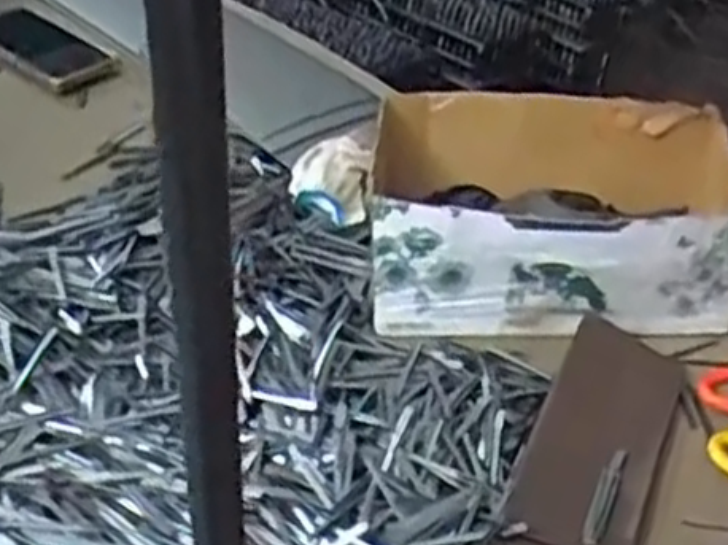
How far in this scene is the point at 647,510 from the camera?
64.5 centimetres

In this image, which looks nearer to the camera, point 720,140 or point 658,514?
point 658,514

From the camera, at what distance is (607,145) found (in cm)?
87.2

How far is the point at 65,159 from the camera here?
101.6cm

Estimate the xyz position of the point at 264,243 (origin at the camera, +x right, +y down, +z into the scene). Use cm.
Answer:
(-8.0, -2.3, 86.2)

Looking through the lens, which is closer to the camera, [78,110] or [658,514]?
[658,514]

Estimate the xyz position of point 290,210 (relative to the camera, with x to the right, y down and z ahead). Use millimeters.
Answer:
(-63, -53, 914)

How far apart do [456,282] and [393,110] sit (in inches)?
7.23

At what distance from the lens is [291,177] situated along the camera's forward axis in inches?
38.28

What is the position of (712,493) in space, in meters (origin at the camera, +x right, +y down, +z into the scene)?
(0.221, 0.140, 0.653)

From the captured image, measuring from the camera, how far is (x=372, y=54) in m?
1.341

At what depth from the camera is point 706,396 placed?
720 millimetres

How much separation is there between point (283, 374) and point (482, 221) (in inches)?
7.04

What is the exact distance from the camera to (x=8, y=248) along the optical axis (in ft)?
2.863

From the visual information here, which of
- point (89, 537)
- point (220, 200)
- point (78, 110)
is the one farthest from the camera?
point (78, 110)

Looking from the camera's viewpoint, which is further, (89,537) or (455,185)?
(455,185)

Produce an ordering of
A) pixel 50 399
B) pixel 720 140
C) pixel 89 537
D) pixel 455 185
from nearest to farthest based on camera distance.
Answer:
pixel 89 537 → pixel 50 399 → pixel 720 140 → pixel 455 185

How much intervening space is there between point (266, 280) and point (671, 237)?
1.038 ft

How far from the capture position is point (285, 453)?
66.6 centimetres

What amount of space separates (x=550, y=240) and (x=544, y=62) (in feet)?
2.510

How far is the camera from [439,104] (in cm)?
88.7

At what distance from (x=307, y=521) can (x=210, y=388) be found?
45.6 cm

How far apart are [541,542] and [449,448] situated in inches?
3.62
